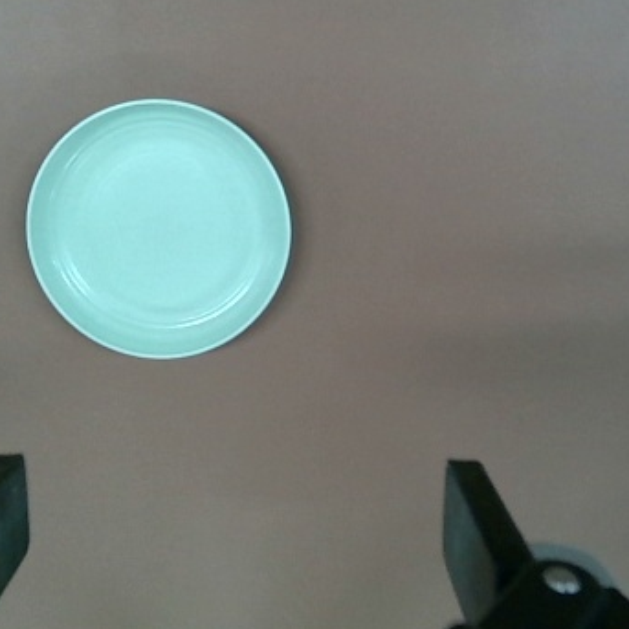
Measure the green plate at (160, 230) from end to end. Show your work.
Physical size ≈ 20.0 cm
Endpoints: (26, 229), (292, 229)
Size in the image = 292 − 26 = 266 px
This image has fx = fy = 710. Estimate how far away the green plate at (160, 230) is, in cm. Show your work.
Depth = focal length × physical size ÷ size in the image = 710 × 20.0 ÷ 266 = 53.4 cm
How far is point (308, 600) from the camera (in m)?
0.614
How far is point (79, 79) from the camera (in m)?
0.539
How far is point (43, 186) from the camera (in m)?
0.529
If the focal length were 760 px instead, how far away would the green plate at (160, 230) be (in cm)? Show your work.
Depth = focal length × physical size ÷ size in the image = 760 × 20.0 ÷ 266 = 57.1 cm
